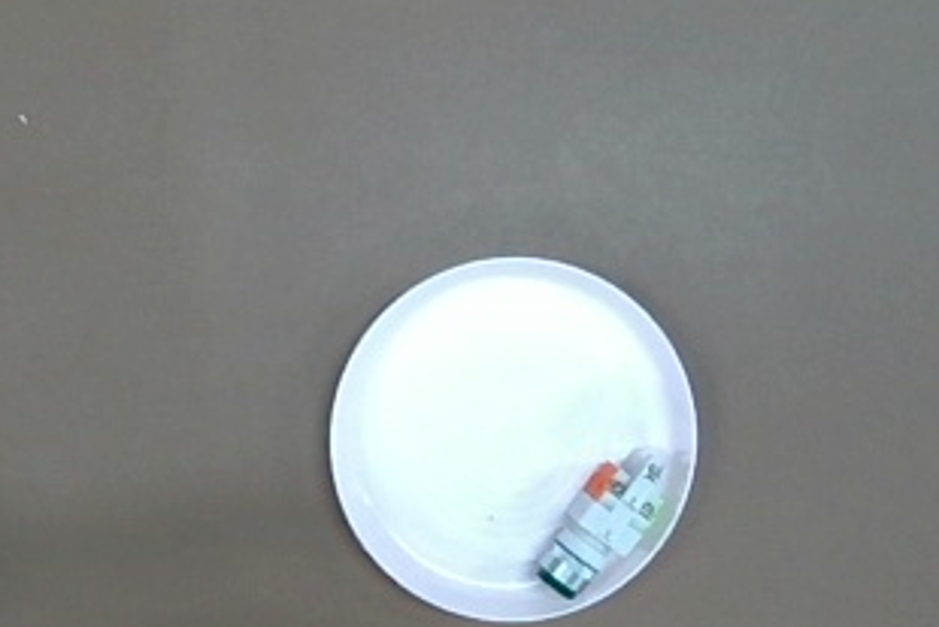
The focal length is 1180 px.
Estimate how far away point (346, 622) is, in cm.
61.6
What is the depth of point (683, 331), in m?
0.60
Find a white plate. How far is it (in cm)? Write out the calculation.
Position in the image: (513, 377)
Edge pixels: (331, 439), (695, 439)
Apparent span = 695 − 331 = 364 px
True span ≈ 18.5 cm
Depth = focal length × true span ÷ apparent span = 1180 × 18.5 ÷ 364 = 60.0 cm
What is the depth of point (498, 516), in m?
0.61
